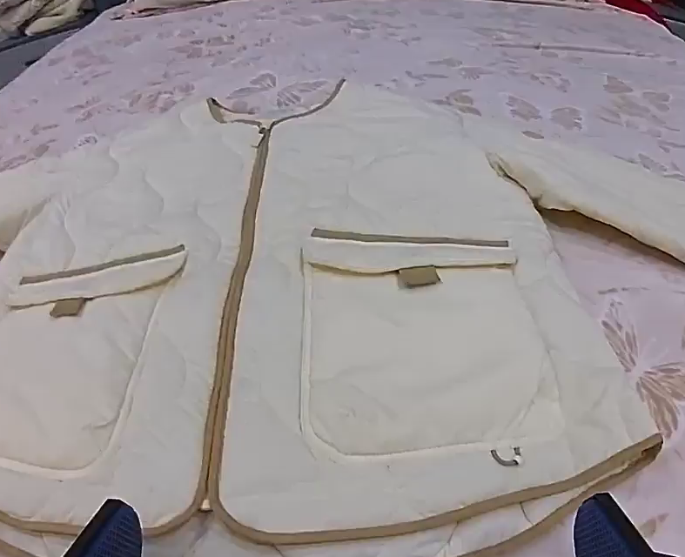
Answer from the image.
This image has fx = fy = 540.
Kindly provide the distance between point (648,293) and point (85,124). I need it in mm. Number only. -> 775
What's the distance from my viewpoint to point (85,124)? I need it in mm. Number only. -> 743
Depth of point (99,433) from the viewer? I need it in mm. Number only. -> 292
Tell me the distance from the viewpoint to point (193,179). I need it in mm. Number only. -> 533
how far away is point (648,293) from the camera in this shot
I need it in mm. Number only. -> 402
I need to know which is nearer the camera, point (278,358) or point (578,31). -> point (278,358)
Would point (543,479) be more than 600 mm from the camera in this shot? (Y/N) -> N.
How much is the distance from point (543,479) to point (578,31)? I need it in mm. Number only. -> 1186
